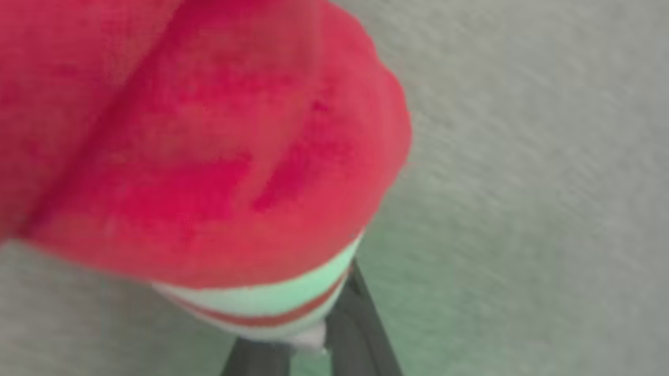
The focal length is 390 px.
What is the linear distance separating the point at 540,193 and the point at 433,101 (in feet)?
0.193

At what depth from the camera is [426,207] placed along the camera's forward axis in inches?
5.58

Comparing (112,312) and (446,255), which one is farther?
(446,255)

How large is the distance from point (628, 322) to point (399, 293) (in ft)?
0.379

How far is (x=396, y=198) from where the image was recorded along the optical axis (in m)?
0.138

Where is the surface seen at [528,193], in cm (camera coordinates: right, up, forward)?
(7.4, -0.2, 15.6)

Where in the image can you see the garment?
[58, 82]

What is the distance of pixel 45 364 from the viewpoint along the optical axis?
0.100 metres

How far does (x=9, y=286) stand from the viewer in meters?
0.095

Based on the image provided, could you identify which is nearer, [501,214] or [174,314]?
[174,314]

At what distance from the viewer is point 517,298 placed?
0.522 ft

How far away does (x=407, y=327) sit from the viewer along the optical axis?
0.141m

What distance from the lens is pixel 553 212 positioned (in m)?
0.160

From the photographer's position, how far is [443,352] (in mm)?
147

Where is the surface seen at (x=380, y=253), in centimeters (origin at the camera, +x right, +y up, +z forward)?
(1.5, -2.2, 13.7)

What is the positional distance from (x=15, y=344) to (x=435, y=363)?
0.132 meters

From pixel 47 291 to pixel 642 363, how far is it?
239 millimetres
